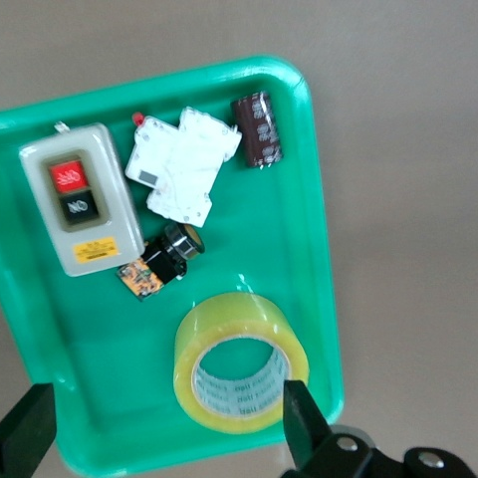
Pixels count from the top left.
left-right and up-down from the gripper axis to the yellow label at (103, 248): 55 mm left / 49 mm up
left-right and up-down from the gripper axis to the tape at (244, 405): 53 mm right / 96 mm down
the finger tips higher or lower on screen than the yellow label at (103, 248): lower
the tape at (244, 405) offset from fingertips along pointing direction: 167 mm
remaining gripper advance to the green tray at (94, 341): 180 mm
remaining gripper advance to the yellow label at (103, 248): 113 mm
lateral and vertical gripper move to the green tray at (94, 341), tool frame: 81 mm left / 42 mm down
